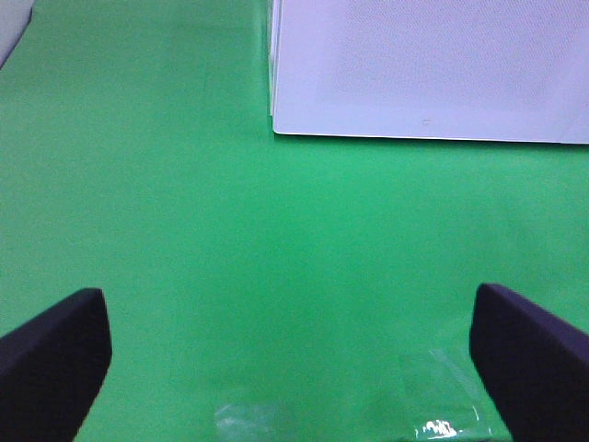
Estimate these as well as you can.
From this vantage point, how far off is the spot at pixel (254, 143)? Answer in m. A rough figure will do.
Maybe 0.55 metres.
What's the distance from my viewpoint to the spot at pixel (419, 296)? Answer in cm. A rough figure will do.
42 centimetres from the camera.
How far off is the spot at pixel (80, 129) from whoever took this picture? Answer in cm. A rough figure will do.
That's 54 centimetres.
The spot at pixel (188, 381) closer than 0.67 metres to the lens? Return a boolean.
True
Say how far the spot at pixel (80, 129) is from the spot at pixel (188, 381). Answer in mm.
Straight line: 340 millimetres.
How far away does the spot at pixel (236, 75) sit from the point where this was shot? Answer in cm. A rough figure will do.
Its depth is about 64 centimetres.
